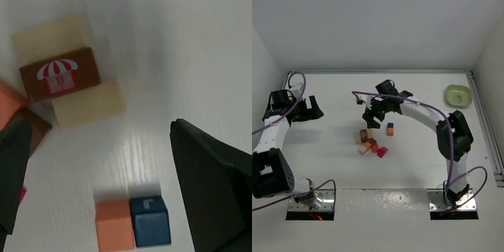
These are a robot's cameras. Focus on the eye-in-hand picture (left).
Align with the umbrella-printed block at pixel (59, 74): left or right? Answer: Left
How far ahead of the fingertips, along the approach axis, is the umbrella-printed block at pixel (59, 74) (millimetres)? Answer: 74 mm
